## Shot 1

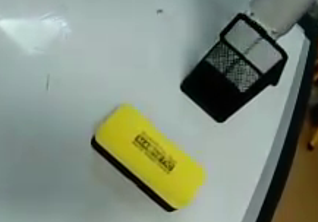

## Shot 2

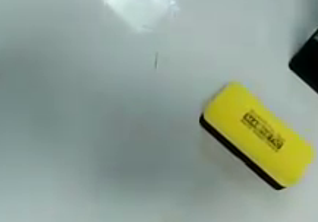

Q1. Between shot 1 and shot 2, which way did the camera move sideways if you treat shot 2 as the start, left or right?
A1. right

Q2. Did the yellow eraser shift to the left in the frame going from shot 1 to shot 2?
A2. no

